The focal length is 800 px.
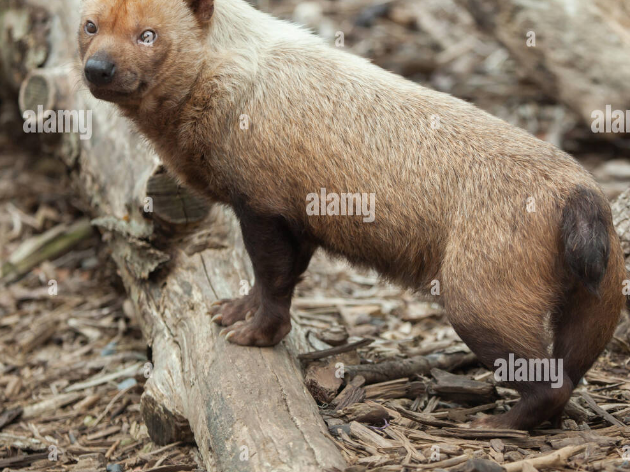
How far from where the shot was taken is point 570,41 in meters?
8.48

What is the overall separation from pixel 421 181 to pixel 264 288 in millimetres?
1268

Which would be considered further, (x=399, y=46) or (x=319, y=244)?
(x=399, y=46)

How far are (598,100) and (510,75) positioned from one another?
2303 millimetres

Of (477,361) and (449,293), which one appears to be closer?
(449,293)

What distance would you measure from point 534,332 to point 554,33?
16.6 ft

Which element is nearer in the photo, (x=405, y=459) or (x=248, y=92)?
(x=405, y=459)

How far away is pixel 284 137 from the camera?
5.04 meters

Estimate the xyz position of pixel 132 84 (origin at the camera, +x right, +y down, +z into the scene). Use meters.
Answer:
(-1.11, -0.93, 4.93)

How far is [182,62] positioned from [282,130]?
783 mm

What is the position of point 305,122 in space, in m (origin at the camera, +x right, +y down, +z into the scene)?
(-0.06, -0.72, 5.06)

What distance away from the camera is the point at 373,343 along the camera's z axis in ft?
21.0

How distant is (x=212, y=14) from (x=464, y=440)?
3.12m

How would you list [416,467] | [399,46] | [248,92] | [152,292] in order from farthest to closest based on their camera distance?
[399,46], [152,292], [248,92], [416,467]

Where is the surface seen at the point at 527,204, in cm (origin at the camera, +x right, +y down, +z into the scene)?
(123, -18, 460)

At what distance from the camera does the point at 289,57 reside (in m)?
5.32

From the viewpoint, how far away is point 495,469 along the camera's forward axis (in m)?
4.01

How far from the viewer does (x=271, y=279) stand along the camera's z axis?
530 centimetres

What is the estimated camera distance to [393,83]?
17.5 feet

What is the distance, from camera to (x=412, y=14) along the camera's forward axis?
38.0 ft

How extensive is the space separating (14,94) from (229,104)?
4.93 metres

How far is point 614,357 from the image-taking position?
19.3ft

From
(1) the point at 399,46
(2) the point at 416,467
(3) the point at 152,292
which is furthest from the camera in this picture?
(1) the point at 399,46
